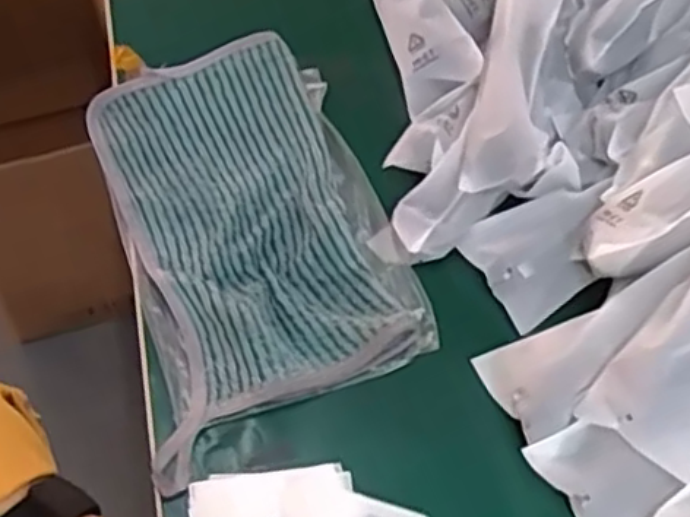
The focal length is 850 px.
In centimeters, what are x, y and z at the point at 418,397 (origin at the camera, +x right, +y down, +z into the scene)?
(3.6, 7.2, 44.6)

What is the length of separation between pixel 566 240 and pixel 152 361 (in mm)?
233

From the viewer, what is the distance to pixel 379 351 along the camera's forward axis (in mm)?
446

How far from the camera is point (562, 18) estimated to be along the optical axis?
0.53 m

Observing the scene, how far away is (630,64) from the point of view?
53.2cm

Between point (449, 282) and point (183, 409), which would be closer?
point (183, 409)

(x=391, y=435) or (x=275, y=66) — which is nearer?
(x=391, y=435)

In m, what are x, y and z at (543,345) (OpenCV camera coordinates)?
(0.099, 0.044, 0.451)

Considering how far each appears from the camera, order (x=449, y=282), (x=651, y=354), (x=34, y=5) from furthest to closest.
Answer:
(x=34, y=5)
(x=449, y=282)
(x=651, y=354)

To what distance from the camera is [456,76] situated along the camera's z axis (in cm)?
52.0

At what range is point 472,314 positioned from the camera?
47.1 centimetres

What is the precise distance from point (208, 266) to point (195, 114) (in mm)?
104

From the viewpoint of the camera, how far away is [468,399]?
44.5cm

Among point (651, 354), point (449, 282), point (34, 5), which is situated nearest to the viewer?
point (651, 354)

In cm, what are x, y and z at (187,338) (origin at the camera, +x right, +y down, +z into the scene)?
(-8.3, 4.2, 44.0)

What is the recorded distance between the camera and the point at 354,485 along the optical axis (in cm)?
41.4

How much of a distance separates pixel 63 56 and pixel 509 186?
1189 mm

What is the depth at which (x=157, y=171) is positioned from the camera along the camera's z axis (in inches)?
19.48

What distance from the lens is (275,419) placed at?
43.6cm

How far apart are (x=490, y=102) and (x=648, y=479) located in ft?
0.71

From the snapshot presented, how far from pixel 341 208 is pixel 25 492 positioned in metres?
0.23

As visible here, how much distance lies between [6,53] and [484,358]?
1.26 meters

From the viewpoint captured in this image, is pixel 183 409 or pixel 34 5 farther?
pixel 34 5
